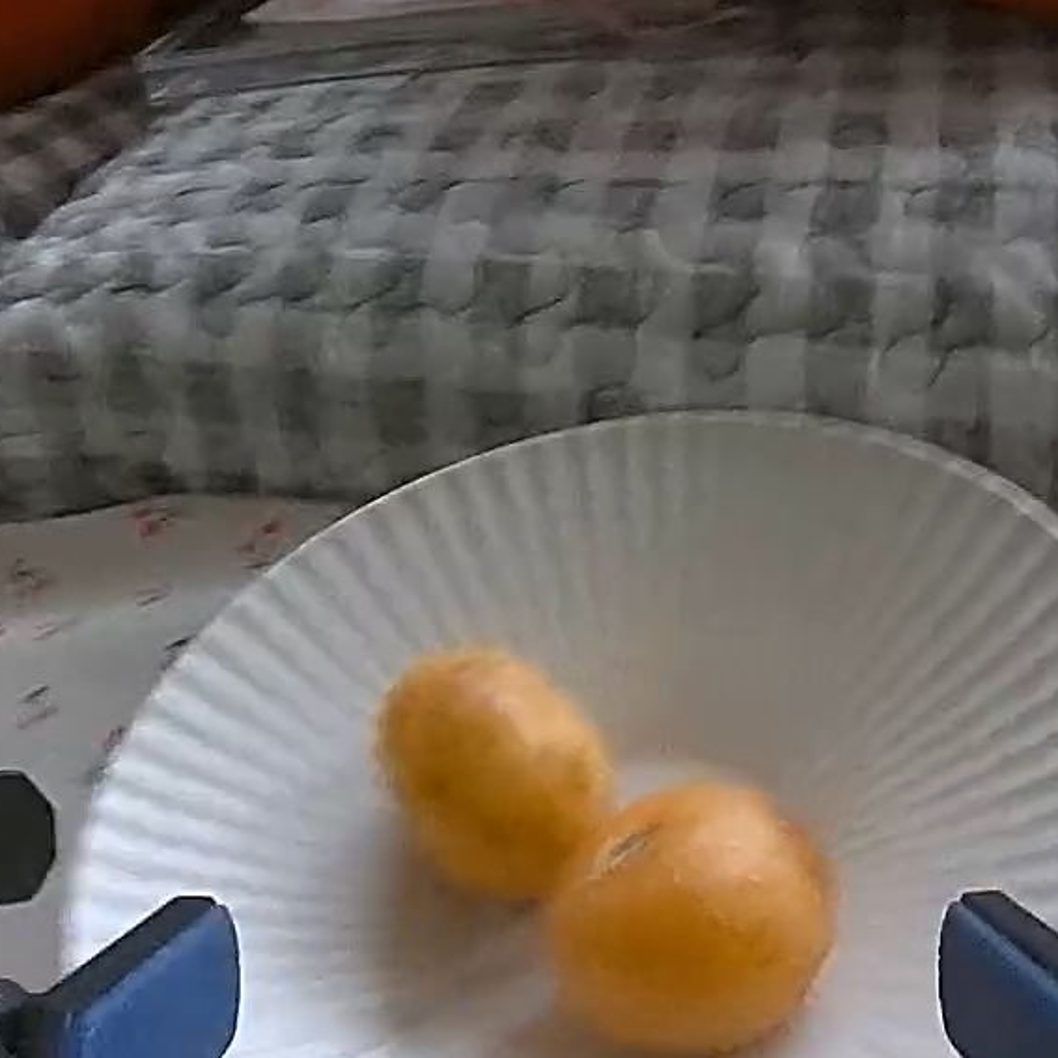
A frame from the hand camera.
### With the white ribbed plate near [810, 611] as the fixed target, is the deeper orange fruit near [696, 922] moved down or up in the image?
up

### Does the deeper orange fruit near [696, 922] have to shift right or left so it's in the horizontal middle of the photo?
left

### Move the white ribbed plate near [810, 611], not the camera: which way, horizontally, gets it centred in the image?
left

